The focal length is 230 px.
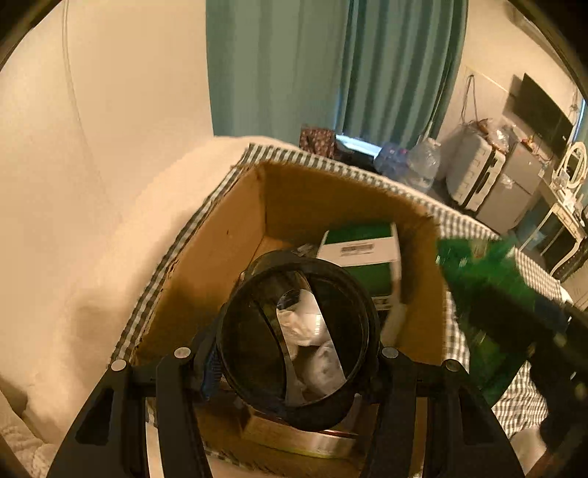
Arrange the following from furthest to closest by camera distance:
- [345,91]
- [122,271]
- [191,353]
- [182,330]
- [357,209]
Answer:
[345,91] → [122,271] → [357,209] → [182,330] → [191,353]

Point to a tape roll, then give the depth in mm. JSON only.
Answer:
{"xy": [294, 438], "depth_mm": 139}

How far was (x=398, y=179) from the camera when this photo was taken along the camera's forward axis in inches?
54.90

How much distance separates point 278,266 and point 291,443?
0.525ft

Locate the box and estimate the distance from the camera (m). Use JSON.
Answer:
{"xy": [228, 254], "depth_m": 0.246}

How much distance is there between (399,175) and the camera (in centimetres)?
137.7

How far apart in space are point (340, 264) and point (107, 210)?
408 millimetres

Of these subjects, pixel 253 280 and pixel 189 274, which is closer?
pixel 253 280

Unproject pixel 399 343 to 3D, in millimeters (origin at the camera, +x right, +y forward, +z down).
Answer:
(120, 202, 98)

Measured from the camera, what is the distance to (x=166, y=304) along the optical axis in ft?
0.492

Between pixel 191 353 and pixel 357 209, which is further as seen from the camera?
pixel 357 209

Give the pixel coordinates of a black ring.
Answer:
(296, 342)

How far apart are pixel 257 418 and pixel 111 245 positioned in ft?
1.257

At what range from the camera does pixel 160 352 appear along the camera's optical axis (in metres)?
0.141

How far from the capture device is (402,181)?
1384 mm

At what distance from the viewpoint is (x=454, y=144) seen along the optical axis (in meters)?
1.349

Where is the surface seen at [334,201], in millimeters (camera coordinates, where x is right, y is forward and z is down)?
(57, 255, -57)

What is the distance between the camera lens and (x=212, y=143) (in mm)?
494

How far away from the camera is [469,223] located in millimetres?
393

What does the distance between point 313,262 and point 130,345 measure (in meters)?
0.304

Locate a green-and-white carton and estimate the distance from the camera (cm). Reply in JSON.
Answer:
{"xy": [362, 254], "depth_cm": 22.2}
